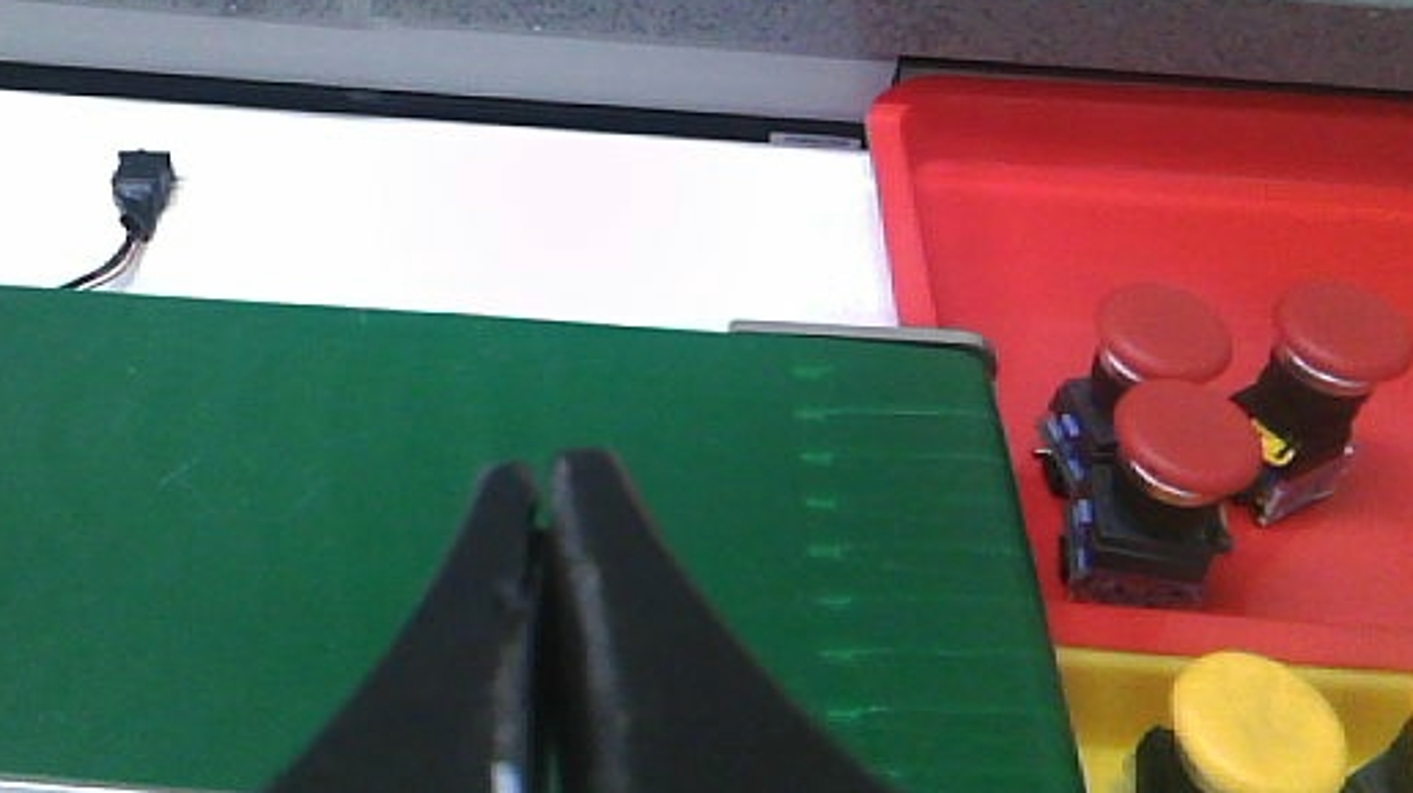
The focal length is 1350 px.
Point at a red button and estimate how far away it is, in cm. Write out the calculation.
Pixel: (1192, 448)
Endpoints: (1157, 381), (1217, 501)
Size in pixels = sqrt((1217 - 1157)^2 + (501 - 381)^2) = 134 px
Actual size: about 3.6 cm
Distance = focal length * actual size / size in pixels = 1350 * 3.6 / 134 = 36.3 cm
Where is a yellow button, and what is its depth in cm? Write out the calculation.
Pixel: (1260, 736)
Endpoints: (1180, 751), (1332, 713)
Size in pixels = sqrt((1332 - 1180)^2 + (751 - 713)^2) = 157 px
Actual size: about 3.7 cm
Distance = focal length * actual size / size in pixels = 1350 * 3.7 / 157 = 31.8 cm
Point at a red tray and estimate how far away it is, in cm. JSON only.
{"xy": [1032, 198], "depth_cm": 55.3}
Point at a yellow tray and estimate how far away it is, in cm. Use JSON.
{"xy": [1120, 692], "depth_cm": 37.3}
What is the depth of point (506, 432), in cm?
37.7
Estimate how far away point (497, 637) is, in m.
0.083
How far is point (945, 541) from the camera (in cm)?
35.3
